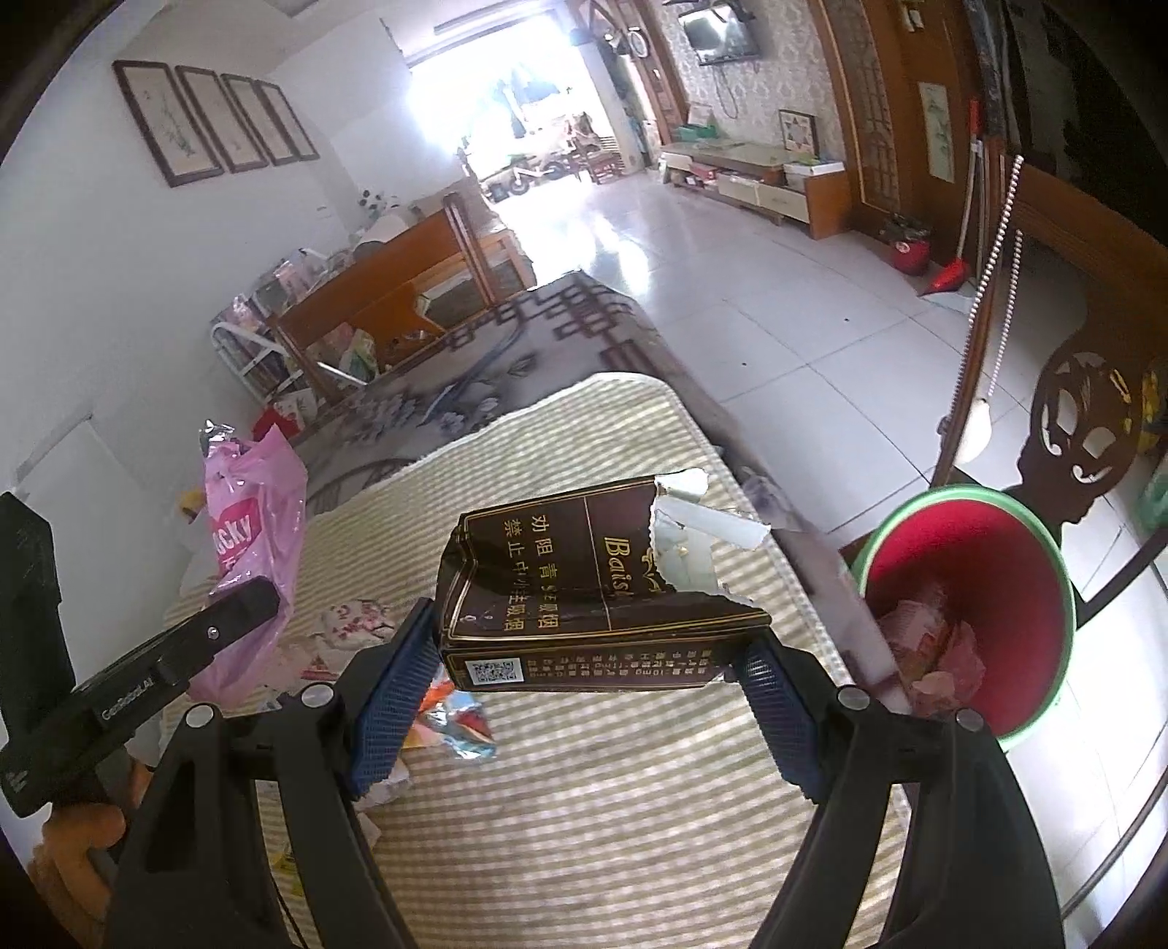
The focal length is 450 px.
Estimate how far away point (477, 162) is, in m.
4.096
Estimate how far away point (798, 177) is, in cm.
177.1
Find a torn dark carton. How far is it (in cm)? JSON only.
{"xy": [585, 585], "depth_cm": 10.5}
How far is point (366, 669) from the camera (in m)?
0.075
